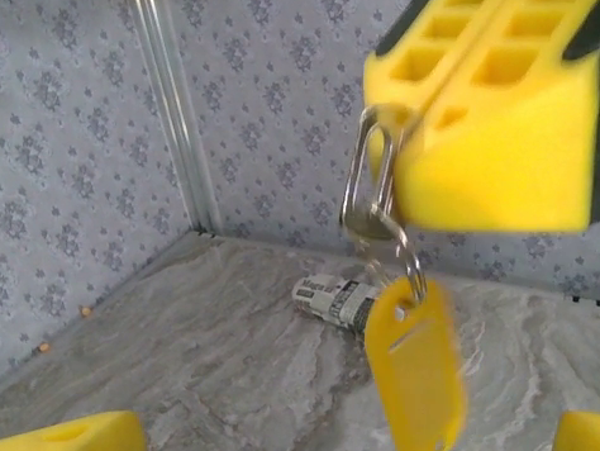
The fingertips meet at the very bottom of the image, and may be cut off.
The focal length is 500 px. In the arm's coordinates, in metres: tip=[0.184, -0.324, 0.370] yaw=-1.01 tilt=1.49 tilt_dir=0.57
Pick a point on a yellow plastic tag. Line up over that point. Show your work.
Yellow plastic tag: at (413, 373)
Going straight down, the gripper lands: below the image
Offset right in the image ~ 0.013 m
Offset up in the image ~ 0.007 m
Image right, in the arm's axes = (cos(yaw), sin(yaw)) = (cos(-1.01), sin(-1.01)) = (0.532, -0.847)
Image up, in the arm's axes = (-sin(yaw), cos(yaw)) = (0.847, 0.532)
Move = offset right * image right + offset up * image up = 0.013 * (0.532, -0.847) + 0.007 * (0.847, 0.532) = (0.013, -0.007) m
Target = tip + move = (0.184, -0.324) + (0.013, -0.007) = (0.197, -0.331) m
Length of the move = sqrt(0.013**2 + (-0.007)**2) = 0.015 m
Already lined up (within 0.02 m)? 0.015 < 0.02, so yes
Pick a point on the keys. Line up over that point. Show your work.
Keys: at (375, 189)
Going straight down, the gripper lands: below the image
Offset right in the image ~ 0.009 m
Offset up in the image ~ 0.022 m
Image right, in the arm's axes = (cos(yaw), sin(yaw)) = (cos(-1.01), sin(-1.01)) = (0.532, -0.847)
Image up, in the arm's axes = (-sin(yaw), cos(yaw)) = (0.847, 0.532)
Move = offset right * image right + offset up * image up = 0.009 * (0.532, -0.847) + 0.022 * (0.847, 0.532) = (0.023, 0.004) m
Target = tip + move = (0.184, -0.324) + (0.023, 0.004) = (0.207, -0.320) m
Length of the move = sqrt(0.023**2 + 0.004**2) = 0.023 m
Already lined up (within 0.02 m)? 0.023 >= 0.02, so no
